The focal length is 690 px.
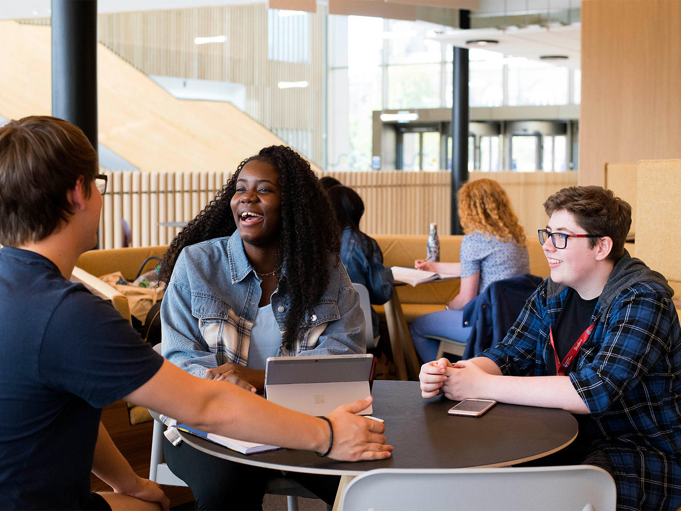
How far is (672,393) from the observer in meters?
1.86

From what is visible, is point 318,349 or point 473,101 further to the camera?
point 473,101

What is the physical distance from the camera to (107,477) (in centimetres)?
160

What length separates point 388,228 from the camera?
1155cm

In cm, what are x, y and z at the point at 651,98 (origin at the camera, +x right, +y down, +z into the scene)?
(321, -162, 706)

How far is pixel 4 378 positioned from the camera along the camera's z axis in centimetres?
117

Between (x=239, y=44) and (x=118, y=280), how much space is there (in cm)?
1142

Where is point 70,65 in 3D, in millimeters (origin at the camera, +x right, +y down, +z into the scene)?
(-1811, -1278, 4640)

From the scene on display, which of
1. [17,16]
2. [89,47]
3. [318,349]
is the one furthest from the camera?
[17,16]

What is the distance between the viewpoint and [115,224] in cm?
791

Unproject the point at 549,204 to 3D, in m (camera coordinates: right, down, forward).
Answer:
(0.63, -0.15, 2.07)

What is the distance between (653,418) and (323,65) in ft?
49.8

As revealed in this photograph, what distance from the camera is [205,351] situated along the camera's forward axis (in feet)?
6.89

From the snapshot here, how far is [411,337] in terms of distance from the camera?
4659mm

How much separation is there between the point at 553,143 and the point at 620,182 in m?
11.9

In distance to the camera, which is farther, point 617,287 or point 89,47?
point 89,47

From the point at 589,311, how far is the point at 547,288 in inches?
6.6

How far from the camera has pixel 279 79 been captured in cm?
1518

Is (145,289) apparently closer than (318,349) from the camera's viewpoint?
No

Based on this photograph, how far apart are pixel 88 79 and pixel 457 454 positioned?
4.10m

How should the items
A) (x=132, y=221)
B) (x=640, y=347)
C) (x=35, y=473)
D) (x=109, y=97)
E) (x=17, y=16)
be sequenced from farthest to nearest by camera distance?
(x=109, y=97) → (x=17, y=16) → (x=132, y=221) → (x=640, y=347) → (x=35, y=473)

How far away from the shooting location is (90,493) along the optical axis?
1381 mm

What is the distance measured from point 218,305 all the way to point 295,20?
14303mm
